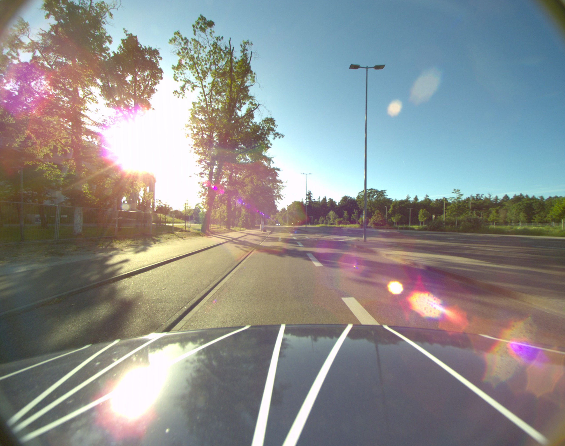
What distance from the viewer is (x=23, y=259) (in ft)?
22.7

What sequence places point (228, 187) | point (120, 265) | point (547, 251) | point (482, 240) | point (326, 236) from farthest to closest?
point (228, 187) > point (326, 236) > point (482, 240) > point (547, 251) > point (120, 265)

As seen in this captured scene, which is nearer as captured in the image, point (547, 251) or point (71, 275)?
point (71, 275)

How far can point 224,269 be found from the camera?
23.9ft

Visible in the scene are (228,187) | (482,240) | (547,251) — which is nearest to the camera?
(547,251)

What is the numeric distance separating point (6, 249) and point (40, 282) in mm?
7480

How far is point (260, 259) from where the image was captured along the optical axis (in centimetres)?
919

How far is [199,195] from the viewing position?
78.0 ft

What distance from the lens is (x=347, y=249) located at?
11.7 meters

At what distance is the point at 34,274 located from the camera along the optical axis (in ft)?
17.8

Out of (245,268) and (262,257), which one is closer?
(245,268)

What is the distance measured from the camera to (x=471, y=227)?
26.6m

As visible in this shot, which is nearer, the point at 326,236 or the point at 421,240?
the point at 421,240

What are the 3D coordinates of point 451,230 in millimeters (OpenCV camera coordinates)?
(24075, 816, 28441)

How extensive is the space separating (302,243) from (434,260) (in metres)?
9.32

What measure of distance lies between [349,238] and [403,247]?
6682 millimetres

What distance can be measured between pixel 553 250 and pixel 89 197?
29.4 m

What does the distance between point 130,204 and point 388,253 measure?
285 feet

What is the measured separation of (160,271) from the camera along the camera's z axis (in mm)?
6583

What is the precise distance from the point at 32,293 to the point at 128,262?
3162 millimetres

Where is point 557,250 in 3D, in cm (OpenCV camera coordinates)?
(1382, 130, 1001)

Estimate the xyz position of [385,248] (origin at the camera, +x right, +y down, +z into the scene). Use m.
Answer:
(5.63, 1.29, 10.98)

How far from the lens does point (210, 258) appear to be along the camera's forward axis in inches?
356
